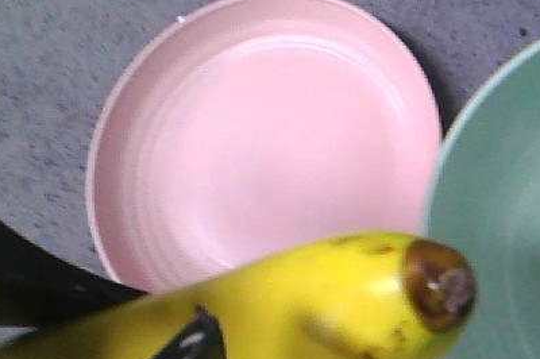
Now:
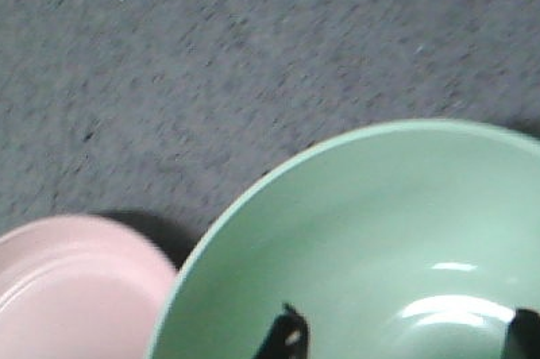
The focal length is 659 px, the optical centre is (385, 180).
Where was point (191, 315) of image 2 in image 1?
[492, 111]
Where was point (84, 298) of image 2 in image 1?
[311, 79]
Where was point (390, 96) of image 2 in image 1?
out of view
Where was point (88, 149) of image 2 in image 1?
out of view
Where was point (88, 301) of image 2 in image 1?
[315, 83]
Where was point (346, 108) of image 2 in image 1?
out of view
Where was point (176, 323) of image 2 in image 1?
[482, 112]
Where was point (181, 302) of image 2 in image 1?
[494, 96]
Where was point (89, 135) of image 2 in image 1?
out of view
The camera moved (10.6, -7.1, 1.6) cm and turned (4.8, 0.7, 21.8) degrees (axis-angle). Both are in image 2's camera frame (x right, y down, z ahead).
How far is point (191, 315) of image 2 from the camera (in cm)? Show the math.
Match in image 1: (492, 111)
Lens distortion: small
Without the rotation = (492, 111) rotated by (-4.8, -0.7, -21.8) degrees = (461, 132)
Disparity in x = 461 - 191 = 270 px
Pixels from centre = 461 - 385 = 76 px
Depth = (focal length * move right - pixels from centre * move ahead) / disparity = (659 * 10.6 - 76 * 1.6) / 270 = (6985.4 - 121.6) / 270 = 6863.8 / 270 = 25.4 cm
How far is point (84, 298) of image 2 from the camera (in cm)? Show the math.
Match in image 1: (311, 79)
Lens distortion: small
Without the rotation = (311, 79) rotated by (-4.8, -0.7, -21.8) degrees = (282, 169)
Disparity in x = 282 - 84 = 198 px
Pixels from centre = 282 - 385 = -103 px
Depth = (focal length * move right - pixels from centre * move ahead) / disparity = (659 * 10.6 - (-103) * 1.6) / 198 = (6985.4 - (-164.8)) / 198 = 7150.2 / 198 = 36.1 cm
